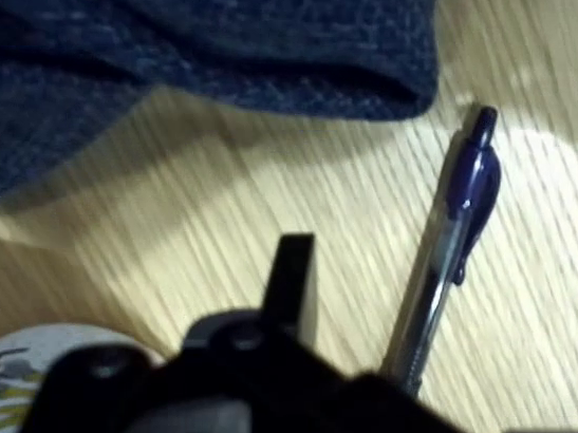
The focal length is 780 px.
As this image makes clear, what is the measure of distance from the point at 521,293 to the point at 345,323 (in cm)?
5.4

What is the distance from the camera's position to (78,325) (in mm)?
244

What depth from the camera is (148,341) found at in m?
0.245

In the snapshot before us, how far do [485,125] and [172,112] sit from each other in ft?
0.280

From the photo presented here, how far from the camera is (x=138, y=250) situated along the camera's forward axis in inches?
9.17

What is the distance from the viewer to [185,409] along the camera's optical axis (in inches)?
4.50

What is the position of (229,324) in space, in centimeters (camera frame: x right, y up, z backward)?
(-0.9, -1.6, -11.9)

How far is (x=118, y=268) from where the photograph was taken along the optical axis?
0.236 meters

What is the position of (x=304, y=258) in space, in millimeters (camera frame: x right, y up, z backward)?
(3, -8, -144)

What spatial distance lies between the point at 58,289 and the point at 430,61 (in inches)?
5.46

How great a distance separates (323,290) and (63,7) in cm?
12.4

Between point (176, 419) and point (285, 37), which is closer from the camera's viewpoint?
point (176, 419)

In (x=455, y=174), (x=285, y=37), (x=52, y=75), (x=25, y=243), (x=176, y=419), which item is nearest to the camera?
(x=176, y=419)

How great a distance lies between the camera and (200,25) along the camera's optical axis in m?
0.136

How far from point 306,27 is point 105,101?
63 mm

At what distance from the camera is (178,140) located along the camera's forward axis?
0.717ft

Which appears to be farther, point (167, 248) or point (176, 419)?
point (167, 248)

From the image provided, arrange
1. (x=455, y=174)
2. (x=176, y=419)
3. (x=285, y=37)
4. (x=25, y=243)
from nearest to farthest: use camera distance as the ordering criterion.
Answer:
(x=176, y=419), (x=285, y=37), (x=455, y=174), (x=25, y=243)

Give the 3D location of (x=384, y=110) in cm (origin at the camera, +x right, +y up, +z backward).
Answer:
(2.1, 2.3, -16.8)

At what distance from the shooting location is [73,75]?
0.561ft

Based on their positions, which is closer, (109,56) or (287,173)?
(109,56)

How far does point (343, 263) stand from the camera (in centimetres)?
23.0
